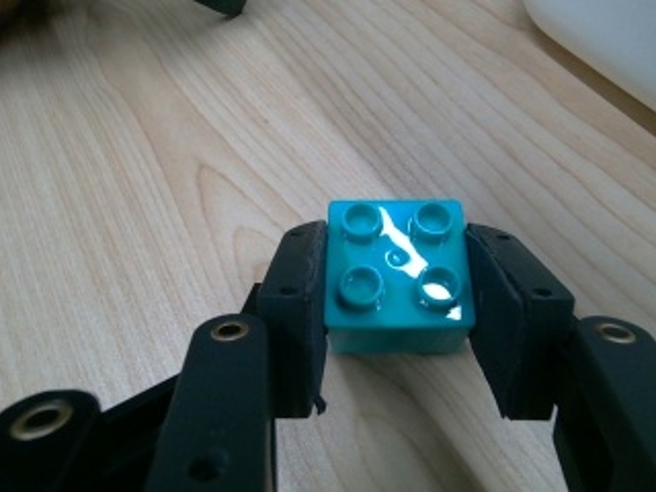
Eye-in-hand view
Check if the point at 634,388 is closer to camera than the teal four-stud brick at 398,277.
yes
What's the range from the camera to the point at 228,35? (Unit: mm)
Roughly 190 millimetres from the viewpoint.
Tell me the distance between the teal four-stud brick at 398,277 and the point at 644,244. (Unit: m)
Around 0.076 metres, point to point.
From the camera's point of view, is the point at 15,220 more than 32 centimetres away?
no
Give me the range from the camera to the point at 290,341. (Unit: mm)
76 millimetres, roughly.
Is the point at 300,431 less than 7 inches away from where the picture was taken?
yes
